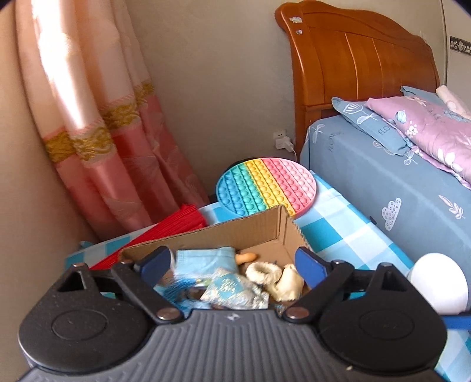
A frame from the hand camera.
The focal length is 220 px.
> What would you say the width of the cream scrunchie at 262,274 is, in centimeters? Number only.
4.3
> Say the depth of the cream scrunchie at 262,274. (Unit: centimeters) Number only.
24.6
